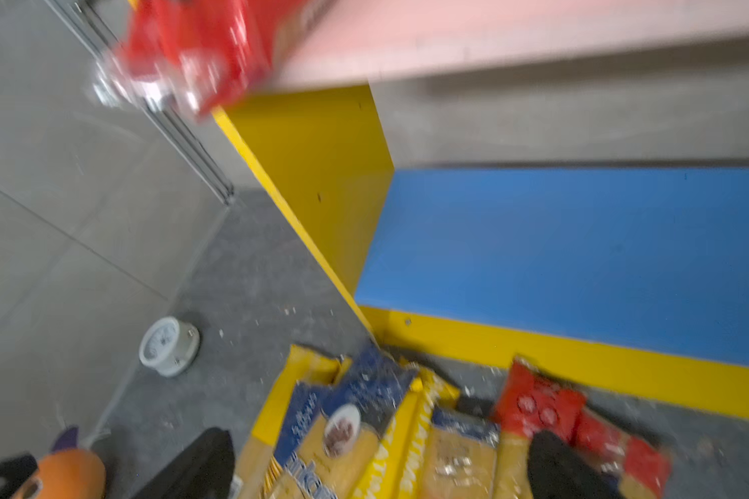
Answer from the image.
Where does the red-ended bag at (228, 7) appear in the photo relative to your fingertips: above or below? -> Above.
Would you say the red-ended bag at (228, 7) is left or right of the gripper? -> Left.
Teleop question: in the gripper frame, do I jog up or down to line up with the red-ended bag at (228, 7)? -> Up.
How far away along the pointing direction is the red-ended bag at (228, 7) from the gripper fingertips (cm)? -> About 10.1cm.
